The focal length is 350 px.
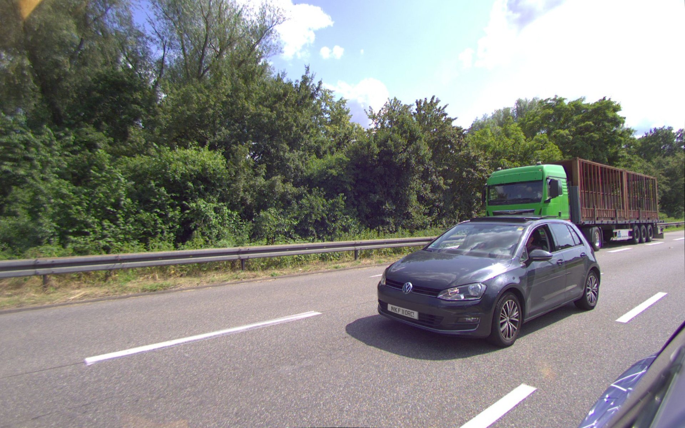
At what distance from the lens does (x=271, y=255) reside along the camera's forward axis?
31.9 ft

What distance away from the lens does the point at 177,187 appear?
12.2m

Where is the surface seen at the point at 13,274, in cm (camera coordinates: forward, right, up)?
(648, -594, -113)

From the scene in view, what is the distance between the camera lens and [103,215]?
11.2 metres

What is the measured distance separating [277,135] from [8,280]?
11695 mm

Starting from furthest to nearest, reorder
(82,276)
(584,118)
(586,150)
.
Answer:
(584,118) > (586,150) > (82,276)

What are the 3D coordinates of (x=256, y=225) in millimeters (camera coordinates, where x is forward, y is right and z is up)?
(13576, -3123, -559)

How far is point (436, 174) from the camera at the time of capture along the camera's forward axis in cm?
2169

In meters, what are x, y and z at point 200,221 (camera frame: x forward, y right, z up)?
(12.35, -4.78, -0.38)

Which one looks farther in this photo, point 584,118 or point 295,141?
point 584,118

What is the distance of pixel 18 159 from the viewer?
16836 mm

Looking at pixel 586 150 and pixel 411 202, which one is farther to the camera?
pixel 586 150

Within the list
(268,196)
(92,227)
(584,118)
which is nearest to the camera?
(92,227)

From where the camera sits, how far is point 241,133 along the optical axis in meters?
16.9

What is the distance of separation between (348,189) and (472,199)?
9.98 meters

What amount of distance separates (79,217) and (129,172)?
2639 mm

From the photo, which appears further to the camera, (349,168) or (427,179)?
(427,179)

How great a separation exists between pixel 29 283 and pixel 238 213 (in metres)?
7.77

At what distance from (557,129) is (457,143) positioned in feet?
66.5

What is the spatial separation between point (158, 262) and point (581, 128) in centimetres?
4077

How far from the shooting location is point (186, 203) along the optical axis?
1211 centimetres

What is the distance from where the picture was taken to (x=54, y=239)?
9.68 metres

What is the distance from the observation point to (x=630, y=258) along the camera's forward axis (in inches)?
477
